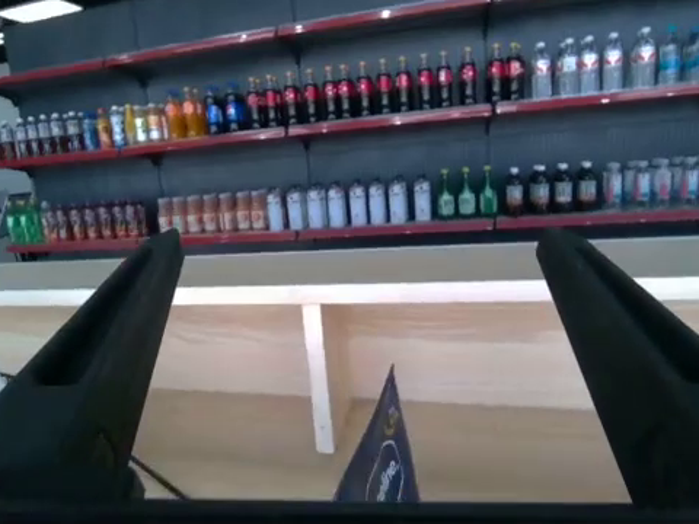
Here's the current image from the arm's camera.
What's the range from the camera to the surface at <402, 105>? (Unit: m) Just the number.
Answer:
1.80
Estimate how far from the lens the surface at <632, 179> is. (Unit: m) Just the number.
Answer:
1.65
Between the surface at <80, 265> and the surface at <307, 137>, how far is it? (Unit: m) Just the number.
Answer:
1.55
